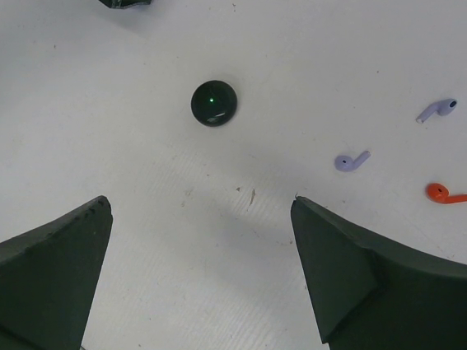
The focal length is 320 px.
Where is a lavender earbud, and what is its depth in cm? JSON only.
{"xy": [345, 163], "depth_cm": 30.0}
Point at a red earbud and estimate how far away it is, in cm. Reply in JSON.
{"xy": [436, 192], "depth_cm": 27.8}
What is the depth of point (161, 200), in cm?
34.6
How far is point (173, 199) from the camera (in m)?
0.343
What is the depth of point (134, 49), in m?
0.384
